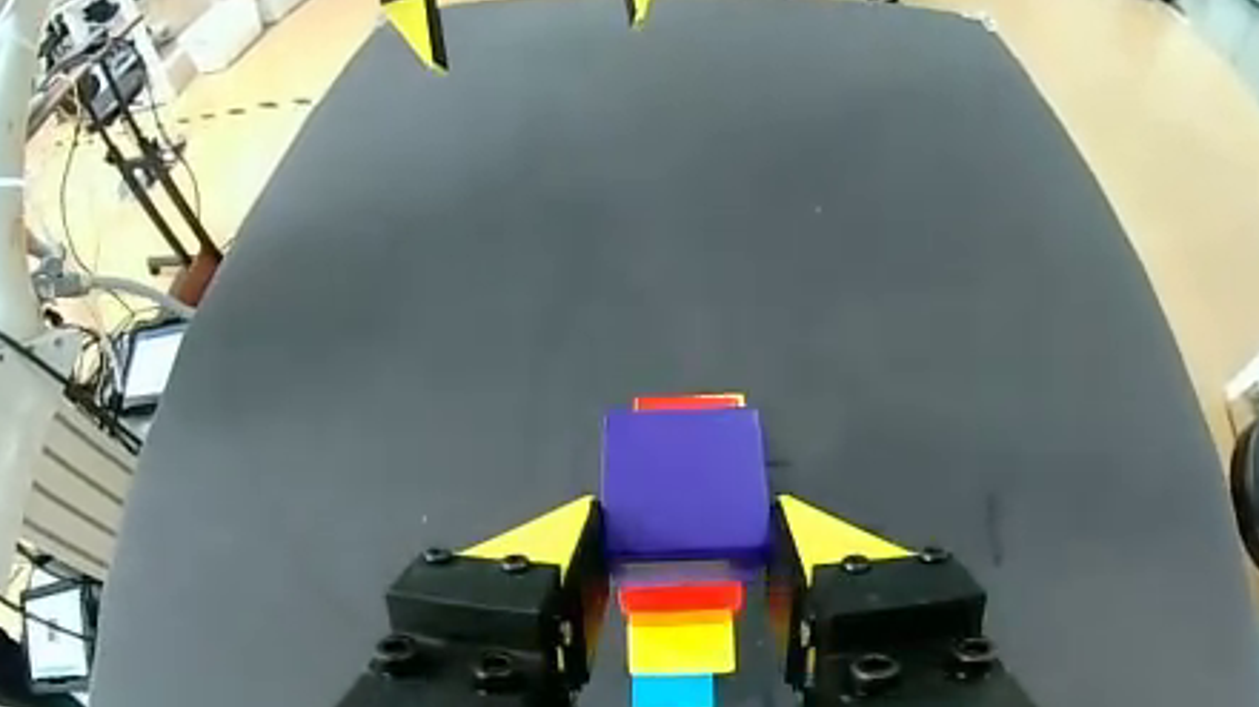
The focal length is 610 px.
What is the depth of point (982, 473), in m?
0.27
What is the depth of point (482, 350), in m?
0.31
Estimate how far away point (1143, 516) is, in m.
0.25
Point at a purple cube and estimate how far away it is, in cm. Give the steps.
Location: (682, 482)
Edges: (602, 478), (768, 481)
Size in pixels = sqrt((768 - 602)**2 + (481 - 478)**2) = 166 px
Actual size ~ 2.9 cm
Depth = focal length * actual size / size in pixels = 610 * 2.9 / 166 = 10.7 cm
